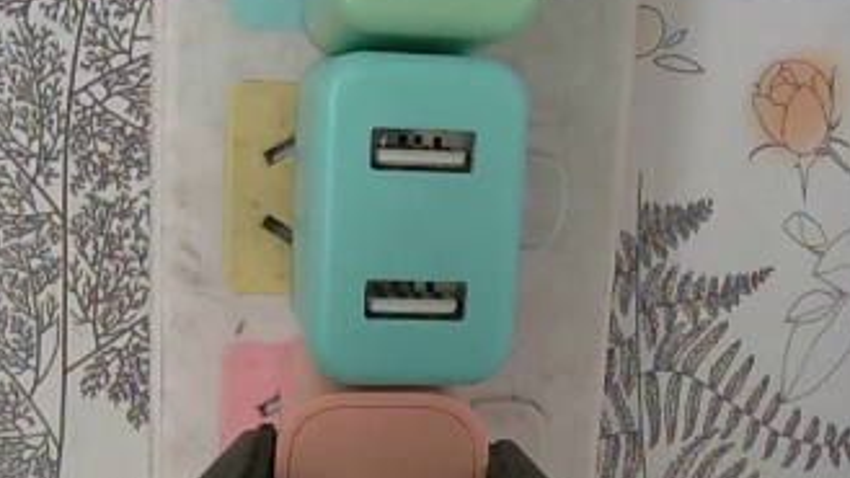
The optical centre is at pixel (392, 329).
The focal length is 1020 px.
Can you work out the 3D position of the plug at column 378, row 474 relative to the camera? Please use x right, y down, z forward and give the numbers in inches.
Answer:
[-0.1, 0.7, 5.1]
where is the teal socket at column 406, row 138 relative to the camera? answer as x, y, z in inches, using x right, y down, z forward.
Answer:
[0.1, -0.9, 4.7]
